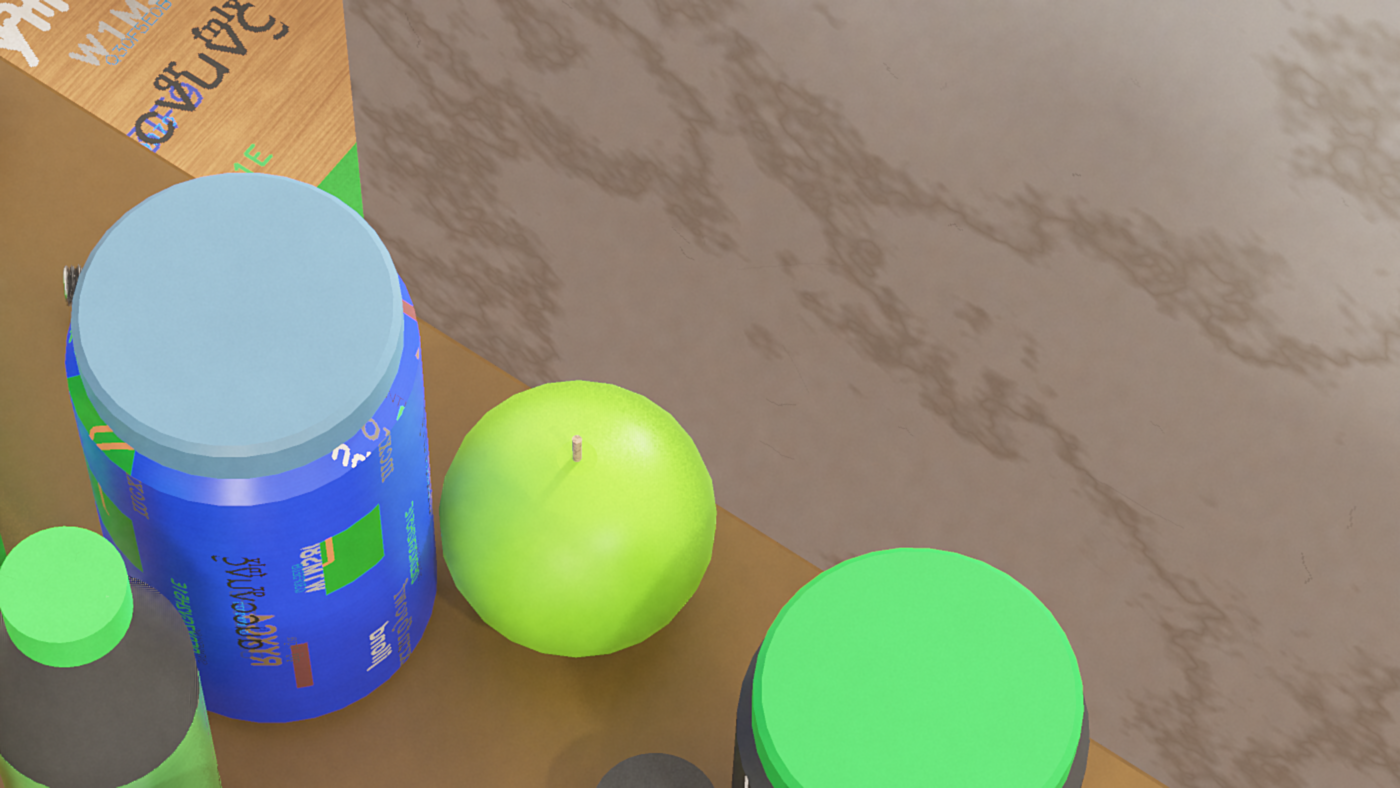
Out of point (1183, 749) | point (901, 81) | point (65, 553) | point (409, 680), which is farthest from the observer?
point (1183, 749)

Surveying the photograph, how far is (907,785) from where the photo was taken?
95.2 centimetres

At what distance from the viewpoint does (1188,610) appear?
151.2 centimetres

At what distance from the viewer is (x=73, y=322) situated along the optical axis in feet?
3.138

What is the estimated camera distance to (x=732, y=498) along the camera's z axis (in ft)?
5.525

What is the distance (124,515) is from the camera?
0.984 m

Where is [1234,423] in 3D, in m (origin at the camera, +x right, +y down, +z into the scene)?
(0.185, 0.010, 1.387)

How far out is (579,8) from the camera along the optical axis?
1.446m

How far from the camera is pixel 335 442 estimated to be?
37.49 inches

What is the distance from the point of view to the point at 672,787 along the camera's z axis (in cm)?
103.7

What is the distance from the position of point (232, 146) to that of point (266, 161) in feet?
0.066

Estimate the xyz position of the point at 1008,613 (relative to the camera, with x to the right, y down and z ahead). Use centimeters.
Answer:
(7.5, 5.4, 97.5)

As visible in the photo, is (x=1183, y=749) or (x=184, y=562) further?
(x=1183, y=749)

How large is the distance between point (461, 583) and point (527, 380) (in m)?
0.670

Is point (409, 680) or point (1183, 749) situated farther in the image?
point (1183, 749)

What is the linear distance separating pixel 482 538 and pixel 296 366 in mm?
104

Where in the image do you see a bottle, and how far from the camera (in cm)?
(95, 674), 93.6 cm

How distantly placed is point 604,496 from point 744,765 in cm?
9.2
